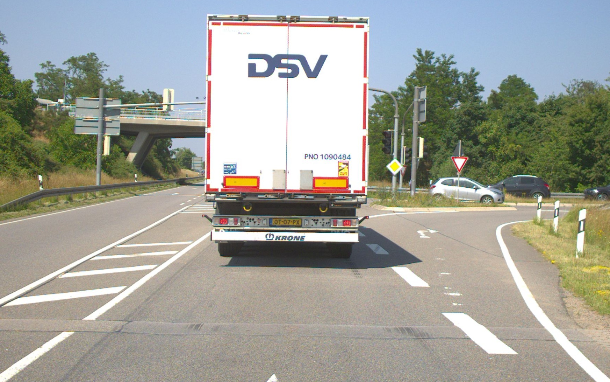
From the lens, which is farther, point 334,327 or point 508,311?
point 508,311

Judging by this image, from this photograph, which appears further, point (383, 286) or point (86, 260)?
point (86, 260)

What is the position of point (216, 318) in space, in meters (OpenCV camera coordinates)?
(-0.92, 1.31, 12.41)

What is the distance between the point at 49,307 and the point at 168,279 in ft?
11.7

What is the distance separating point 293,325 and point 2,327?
2823mm

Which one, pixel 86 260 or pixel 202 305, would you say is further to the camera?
pixel 86 260

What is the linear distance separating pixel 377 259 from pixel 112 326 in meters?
10.2

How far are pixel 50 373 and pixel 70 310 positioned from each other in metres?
3.94

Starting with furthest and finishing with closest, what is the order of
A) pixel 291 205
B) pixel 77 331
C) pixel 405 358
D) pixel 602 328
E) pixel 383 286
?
pixel 291 205 > pixel 383 286 > pixel 602 328 > pixel 77 331 > pixel 405 358

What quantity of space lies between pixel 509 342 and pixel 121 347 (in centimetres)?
353

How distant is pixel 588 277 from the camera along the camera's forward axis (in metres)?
17.7

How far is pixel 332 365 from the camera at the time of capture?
9656mm

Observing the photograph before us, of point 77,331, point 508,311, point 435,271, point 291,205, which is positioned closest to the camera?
point 77,331

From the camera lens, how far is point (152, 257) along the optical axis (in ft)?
68.3

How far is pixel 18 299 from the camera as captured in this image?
1398 cm

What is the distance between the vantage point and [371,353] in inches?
404

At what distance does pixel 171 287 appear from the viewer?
50.5ft

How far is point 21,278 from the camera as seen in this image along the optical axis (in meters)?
16.7

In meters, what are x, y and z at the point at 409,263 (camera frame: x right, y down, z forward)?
(1.79, 1.23, 20.44)

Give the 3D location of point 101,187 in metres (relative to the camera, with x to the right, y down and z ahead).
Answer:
(-9.96, -0.15, 58.62)

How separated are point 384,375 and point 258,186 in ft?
31.7

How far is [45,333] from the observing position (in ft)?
36.1

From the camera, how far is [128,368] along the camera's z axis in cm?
918
